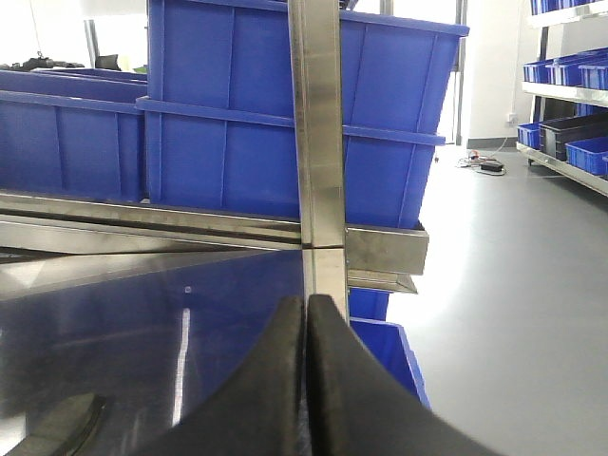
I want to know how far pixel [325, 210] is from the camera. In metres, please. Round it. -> About 0.66 metres.
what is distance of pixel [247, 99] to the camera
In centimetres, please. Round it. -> About 71 centimetres.
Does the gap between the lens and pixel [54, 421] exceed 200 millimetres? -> Yes.
